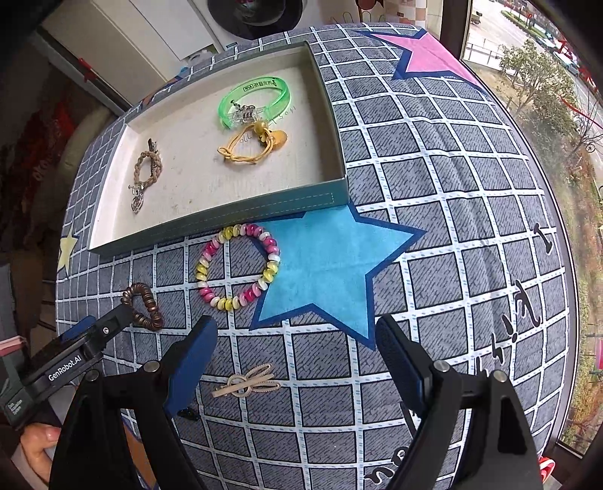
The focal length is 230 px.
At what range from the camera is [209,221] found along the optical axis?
164mm

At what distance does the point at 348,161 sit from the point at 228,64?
0.661 feet

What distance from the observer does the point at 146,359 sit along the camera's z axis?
0.584 ft

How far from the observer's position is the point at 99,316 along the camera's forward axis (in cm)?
21.1

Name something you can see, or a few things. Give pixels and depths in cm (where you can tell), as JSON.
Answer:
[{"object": "beige hair clip", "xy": [248, 382], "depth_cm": 14.9}, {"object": "copper coil hair tie", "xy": [145, 305]}, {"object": "blue star", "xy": [332, 271], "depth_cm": 15.4}, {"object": "green bangle", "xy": [256, 100]}, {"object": "heart charm", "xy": [137, 203], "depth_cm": 21.2}, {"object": "shallow green box", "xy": [225, 218], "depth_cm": 16.4}]

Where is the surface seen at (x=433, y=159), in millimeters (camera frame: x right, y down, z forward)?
(110, -78, 148)

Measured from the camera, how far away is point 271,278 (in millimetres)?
156

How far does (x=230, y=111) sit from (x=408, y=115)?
0.583 feet

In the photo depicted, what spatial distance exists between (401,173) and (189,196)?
7.29 inches

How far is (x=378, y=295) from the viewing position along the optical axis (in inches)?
5.64

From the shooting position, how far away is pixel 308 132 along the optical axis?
0.178 m

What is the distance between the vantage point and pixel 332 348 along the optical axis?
0.470 ft

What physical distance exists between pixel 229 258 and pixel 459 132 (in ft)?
0.764

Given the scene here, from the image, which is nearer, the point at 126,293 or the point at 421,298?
the point at 421,298

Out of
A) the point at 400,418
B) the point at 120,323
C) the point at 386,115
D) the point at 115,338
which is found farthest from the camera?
the point at 115,338

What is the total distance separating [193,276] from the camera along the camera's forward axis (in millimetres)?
181

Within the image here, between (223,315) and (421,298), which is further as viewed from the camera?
(223,315)

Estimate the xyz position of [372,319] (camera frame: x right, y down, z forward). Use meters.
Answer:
(0.050, 0.040, 0.141)
